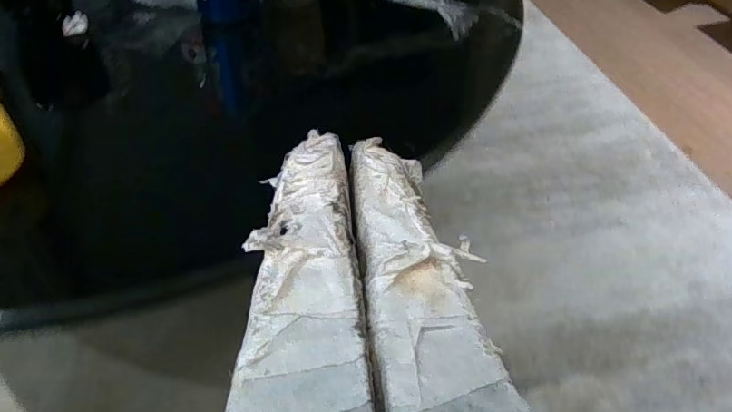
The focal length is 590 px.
front-most of the surface at (77, 114), the surface at (395, 27)	The surface at (77, 114)
sensor-to-surface at (561, 79) distance	126.1 centimeters
proximity winner the surface at (714, 407) vs the surface at (453, 73)	The surface at (453, 73)
